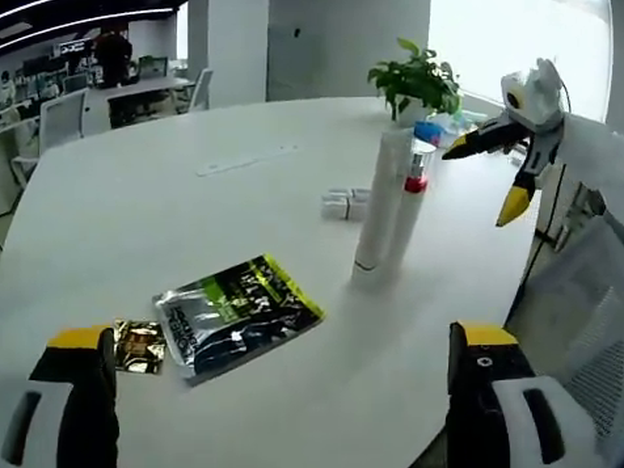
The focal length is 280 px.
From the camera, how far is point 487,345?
0.266 feet

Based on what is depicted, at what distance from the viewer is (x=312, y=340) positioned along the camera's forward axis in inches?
10.67

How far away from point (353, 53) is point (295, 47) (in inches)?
36.70

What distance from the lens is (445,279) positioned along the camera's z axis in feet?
1.16

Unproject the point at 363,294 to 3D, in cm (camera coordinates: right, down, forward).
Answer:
(6.3, 7.3, 32.8)

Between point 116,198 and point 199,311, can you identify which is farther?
point 116,198

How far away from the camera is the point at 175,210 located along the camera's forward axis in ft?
1.40

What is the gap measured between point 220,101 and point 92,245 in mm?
2821

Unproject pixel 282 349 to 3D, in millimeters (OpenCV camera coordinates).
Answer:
(-27, 115, 259)

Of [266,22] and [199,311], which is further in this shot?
[266,22]

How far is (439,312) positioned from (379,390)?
0.425 feet

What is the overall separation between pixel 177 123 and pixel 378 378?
0.97 meters

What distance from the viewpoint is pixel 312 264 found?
0.36 metres

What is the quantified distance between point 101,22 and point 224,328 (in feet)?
21.09

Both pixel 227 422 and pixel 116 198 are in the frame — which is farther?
pixel 116 198

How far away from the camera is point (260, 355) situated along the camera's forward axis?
9.84 inches

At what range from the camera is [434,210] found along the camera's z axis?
1.646ft

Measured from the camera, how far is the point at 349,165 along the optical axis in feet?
2.07

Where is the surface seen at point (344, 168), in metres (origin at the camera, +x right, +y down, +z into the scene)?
(0.074, -0.147, 0.618)

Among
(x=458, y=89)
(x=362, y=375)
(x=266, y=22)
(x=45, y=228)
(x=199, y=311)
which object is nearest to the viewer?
(x=362, y=375)

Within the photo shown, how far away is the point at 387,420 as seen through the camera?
20.3cm

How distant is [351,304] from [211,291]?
0.530 feet

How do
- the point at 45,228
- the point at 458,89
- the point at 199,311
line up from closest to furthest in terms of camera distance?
1. the point at 199,311
2. the point at 45,228
3. the point at 458,89
